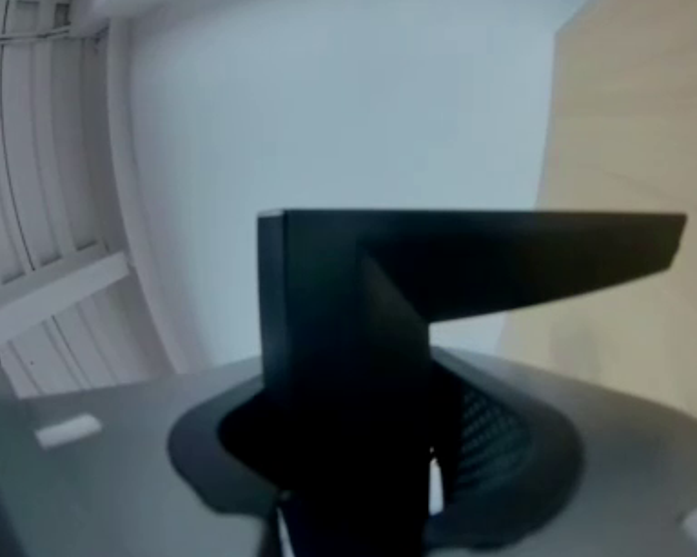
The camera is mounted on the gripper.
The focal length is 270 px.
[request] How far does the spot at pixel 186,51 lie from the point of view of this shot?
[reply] 76.6 cm
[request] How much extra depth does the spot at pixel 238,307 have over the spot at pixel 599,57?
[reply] 106.9 cm
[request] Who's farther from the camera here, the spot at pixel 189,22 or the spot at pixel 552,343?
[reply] The spot at pixel 189,22
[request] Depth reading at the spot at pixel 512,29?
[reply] 41.2 cm
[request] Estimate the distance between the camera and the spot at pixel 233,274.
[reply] 121.4 cm
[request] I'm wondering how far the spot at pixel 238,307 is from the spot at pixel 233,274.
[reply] 18.3 cm
